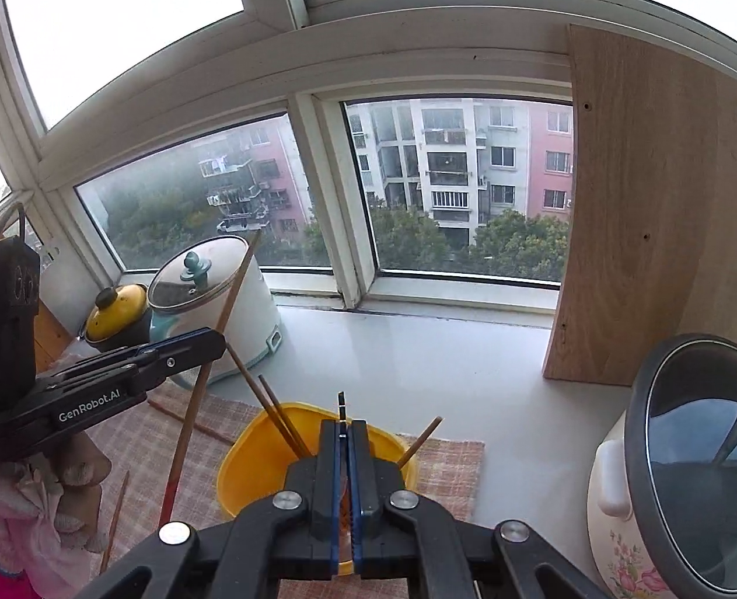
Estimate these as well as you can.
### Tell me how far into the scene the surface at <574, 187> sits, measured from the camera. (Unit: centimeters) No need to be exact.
30 centimeters

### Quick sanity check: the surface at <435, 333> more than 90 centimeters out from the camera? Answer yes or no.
No

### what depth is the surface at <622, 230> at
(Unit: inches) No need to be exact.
12 inches

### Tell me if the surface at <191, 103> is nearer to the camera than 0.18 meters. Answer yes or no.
No

